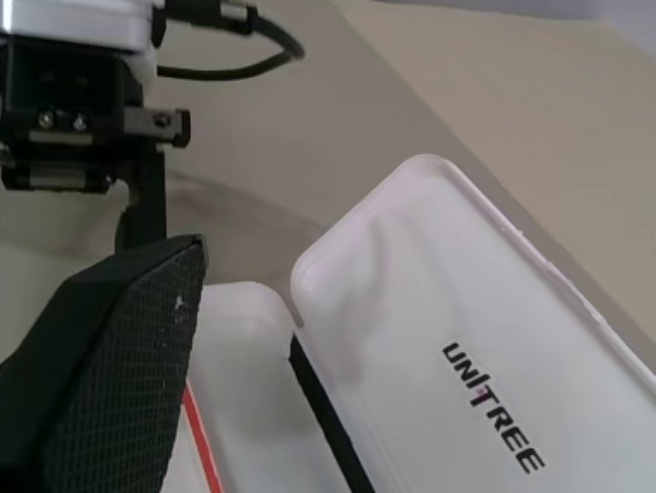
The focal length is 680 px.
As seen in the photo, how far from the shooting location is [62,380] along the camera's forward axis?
6.5cm

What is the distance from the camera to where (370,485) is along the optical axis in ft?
0.745

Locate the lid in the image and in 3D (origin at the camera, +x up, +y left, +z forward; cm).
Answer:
(529, 440), at (-6.1, -6.3, 21.0)

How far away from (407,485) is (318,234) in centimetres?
15.7

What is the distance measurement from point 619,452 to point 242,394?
0.440 ft

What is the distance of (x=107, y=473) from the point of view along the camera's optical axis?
0.070 m

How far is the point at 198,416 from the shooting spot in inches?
9.62

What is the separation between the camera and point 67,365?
6.6 centimetres

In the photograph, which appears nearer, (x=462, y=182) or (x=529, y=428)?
(x=529, y=428)

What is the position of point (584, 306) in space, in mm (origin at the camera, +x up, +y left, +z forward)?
(-19, -83, 215)

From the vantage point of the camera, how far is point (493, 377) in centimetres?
22.6

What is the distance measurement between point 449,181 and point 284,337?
0.302 ft

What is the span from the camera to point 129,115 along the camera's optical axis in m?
0.225

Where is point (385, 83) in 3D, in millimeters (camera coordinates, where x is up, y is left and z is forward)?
(129, -46, 528)

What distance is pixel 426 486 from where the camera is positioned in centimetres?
22.4

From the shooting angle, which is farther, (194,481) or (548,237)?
(548,237)

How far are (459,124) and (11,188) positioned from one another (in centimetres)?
33.6
